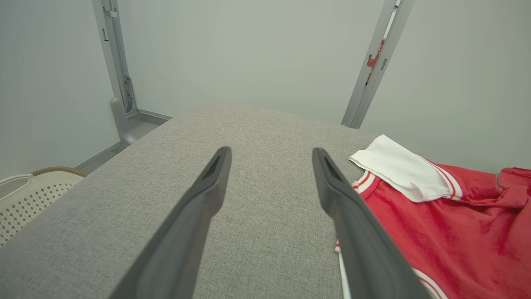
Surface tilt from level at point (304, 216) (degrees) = 0
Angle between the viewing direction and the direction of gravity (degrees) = 52
